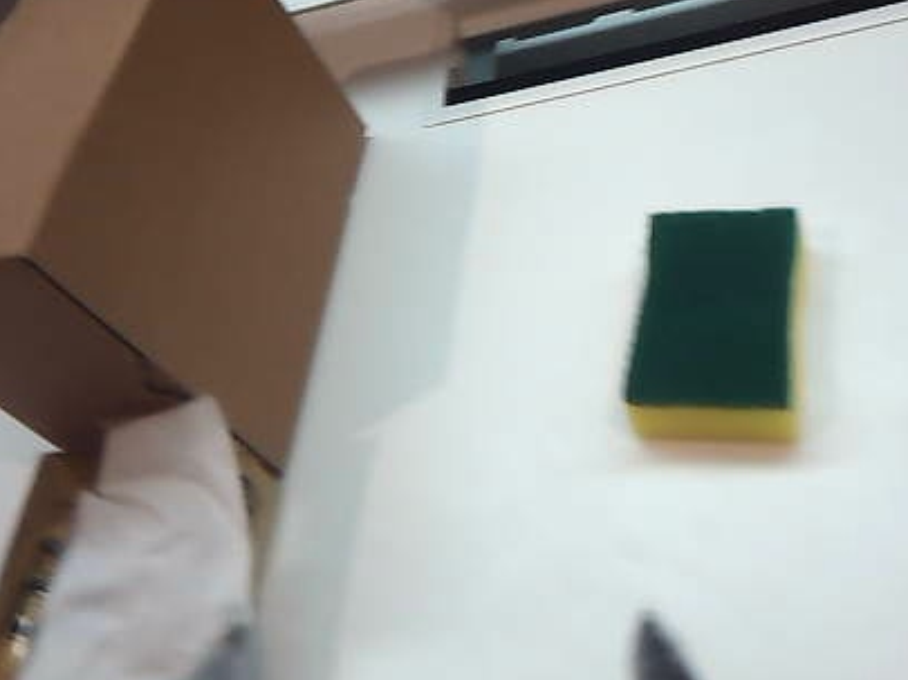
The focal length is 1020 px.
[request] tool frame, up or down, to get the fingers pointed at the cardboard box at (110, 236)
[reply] Down
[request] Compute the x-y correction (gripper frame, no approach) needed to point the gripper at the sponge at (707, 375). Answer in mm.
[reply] Right 69 millimetres, down 188 millimetres
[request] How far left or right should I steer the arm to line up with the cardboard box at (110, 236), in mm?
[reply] Left 169 millimetres
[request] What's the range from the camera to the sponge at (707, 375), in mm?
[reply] Approximately 419 millimetres
